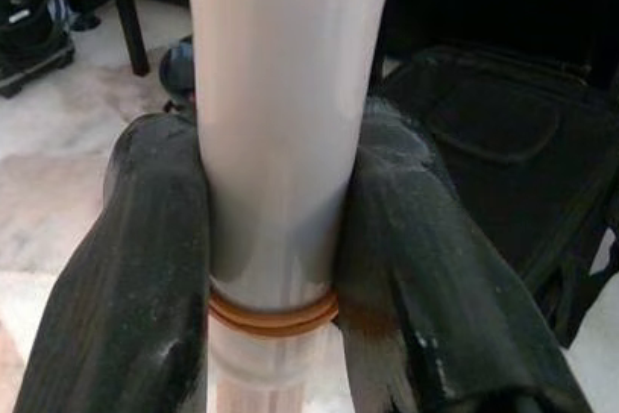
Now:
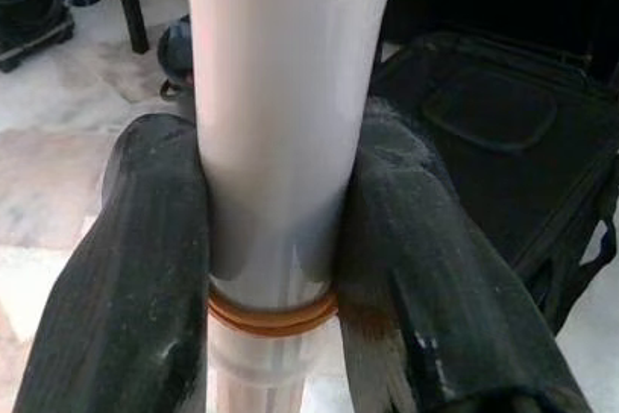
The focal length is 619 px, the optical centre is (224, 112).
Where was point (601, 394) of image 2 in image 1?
[617, 406]
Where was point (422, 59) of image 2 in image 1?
[423, 73]
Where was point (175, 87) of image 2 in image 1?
[177, 107]
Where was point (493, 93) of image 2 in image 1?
[495, 104]
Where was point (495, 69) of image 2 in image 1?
[495, 80]
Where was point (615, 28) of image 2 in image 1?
[612, 37]
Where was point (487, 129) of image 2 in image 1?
[490, 141]
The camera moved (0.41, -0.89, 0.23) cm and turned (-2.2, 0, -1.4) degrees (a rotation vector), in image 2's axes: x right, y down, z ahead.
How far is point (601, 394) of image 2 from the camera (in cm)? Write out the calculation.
Match in image 1: (617, 406)
Lens distortion: small
With the camera's turn undone = (617, 406) rotated by (2.2, 0, 1.4) degrees = (603, 387)
Disparity in y = 387 - 394 = -7 px, too small to triangulate
Estimated depth: about 83.0 cm
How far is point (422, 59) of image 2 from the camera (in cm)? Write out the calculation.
Match in image 1: (423, 73)
Lens distortion: small
With the camera's turn undone = (423, 73) rotated by (2.2, 0, 1.4) degrees = (425, 54)
Disparity in y = 54 - 59 = -5 px, too small to triangulate
Estimated depth: about 105.4 cm
